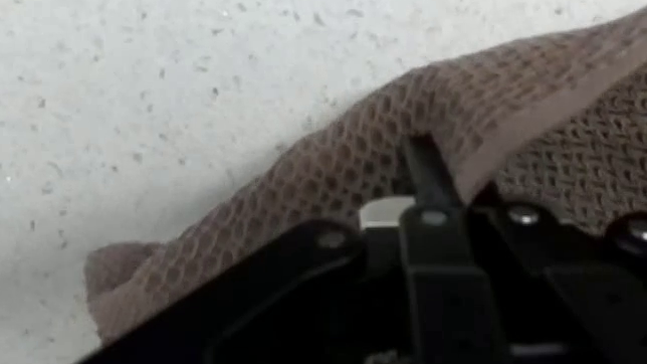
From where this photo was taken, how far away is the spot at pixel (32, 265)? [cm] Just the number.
23.4
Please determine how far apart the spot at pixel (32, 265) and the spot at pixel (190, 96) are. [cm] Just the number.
7.6
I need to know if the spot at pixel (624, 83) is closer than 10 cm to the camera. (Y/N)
N
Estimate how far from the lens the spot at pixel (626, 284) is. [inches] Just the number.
4.0
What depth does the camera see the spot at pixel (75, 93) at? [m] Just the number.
0.219
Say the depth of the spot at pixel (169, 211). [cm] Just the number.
22.4
